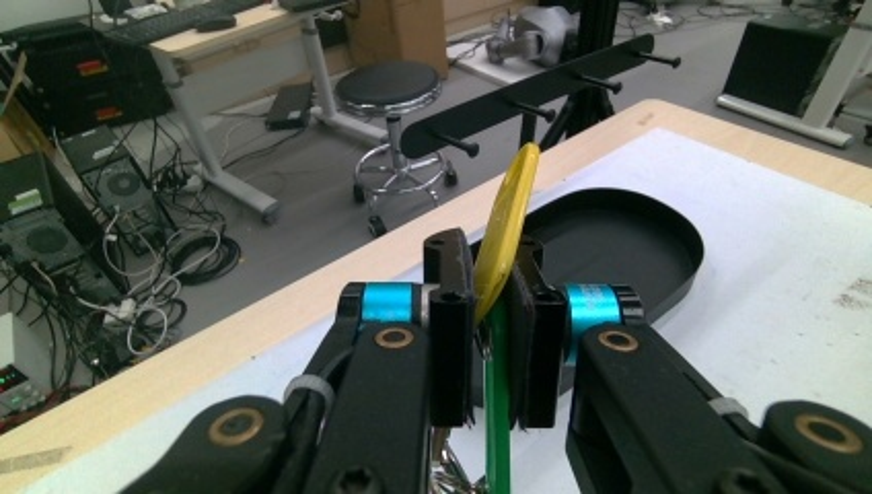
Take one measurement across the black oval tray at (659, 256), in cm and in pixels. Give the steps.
Actual size ≈ 16.0 cm
Edge pixels: (533, 214), (692, 276)
Apparent size = sqrt((692 - 533)^2 + (276 - 214)^2) = 171 px
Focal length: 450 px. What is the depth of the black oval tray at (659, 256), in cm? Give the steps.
Depth = focal length * actual size / apparent size = 450 * 16.0 / 171 = 42.1 cm
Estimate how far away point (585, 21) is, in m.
1.319
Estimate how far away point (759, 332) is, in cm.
37.1
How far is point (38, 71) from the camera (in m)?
2.019
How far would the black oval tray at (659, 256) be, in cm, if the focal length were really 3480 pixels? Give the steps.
Depth = focal length * actual size / apparent size = 3480 * 16.0 / 171 = 325.6 cm
